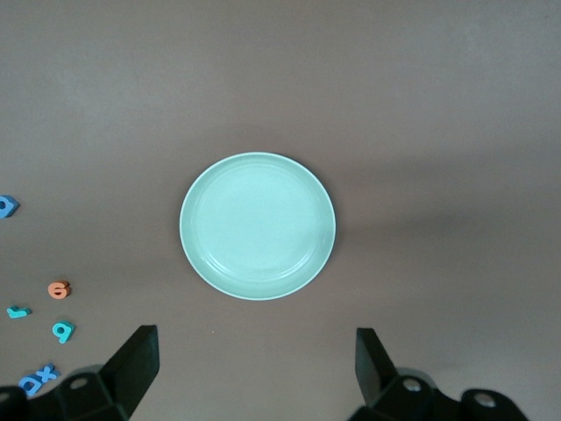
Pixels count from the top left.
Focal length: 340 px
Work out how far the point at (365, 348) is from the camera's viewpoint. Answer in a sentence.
The distance from the camera to the point at (365, 348) is 12.9 cm.
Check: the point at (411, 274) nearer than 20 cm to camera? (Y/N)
N.
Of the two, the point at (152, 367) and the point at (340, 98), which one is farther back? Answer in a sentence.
For the point at (152, 367) versus the point at (340, 98), the deeper object is the point at (340, 98).
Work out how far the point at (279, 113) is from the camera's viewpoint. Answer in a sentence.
From where the picture was taken, the point at (279, 113) is about 42.0 cm away.
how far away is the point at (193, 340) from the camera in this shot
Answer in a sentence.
The estimated depth of the point at (193, 340) from the camera is 50.7 cm.
